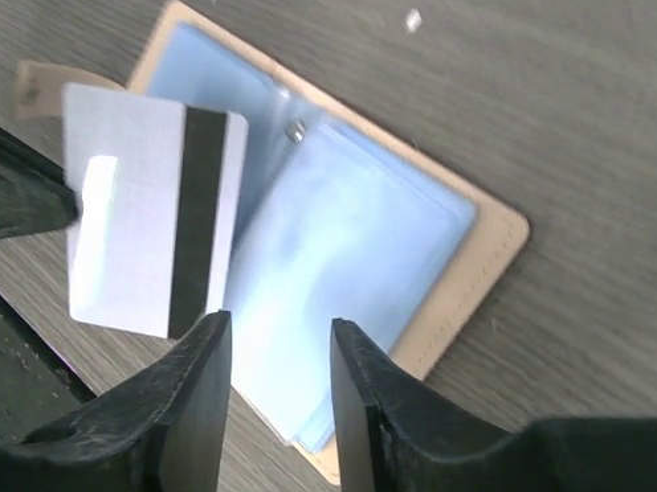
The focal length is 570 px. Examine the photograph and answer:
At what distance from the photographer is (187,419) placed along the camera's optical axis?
0.300 ft

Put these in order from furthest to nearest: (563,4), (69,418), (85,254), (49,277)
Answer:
(49,277)
(85,254)
(563,4)
(69,418)

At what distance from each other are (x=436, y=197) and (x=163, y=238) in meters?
0.087

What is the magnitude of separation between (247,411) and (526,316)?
4.09 inches

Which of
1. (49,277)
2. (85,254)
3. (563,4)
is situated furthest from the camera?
(49,277)

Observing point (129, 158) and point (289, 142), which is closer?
point (129, 158)

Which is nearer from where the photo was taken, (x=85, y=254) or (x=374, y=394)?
(x=374, y=394)

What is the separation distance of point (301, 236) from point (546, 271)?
0.244 feet

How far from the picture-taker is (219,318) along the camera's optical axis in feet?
0.461

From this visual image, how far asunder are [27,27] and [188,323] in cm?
17.3

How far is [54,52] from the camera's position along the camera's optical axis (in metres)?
0.253

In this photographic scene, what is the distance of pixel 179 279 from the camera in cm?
19.1

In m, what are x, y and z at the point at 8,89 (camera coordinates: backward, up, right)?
(-0.270, 0.077, -0.156)

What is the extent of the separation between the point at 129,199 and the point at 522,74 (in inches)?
4.75

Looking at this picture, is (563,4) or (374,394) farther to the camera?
(563,4)

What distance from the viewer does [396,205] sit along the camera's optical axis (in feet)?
0.565

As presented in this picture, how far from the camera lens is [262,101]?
0.630ft

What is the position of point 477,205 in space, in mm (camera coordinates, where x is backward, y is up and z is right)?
(-166, 11, 42)

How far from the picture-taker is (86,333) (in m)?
0.247

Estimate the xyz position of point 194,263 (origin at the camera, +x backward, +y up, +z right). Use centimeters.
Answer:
(-18.9, -0.6, -4.5)

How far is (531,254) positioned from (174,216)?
0.353 feet

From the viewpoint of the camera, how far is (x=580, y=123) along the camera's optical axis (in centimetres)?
15.5

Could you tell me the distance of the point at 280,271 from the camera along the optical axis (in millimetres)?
192
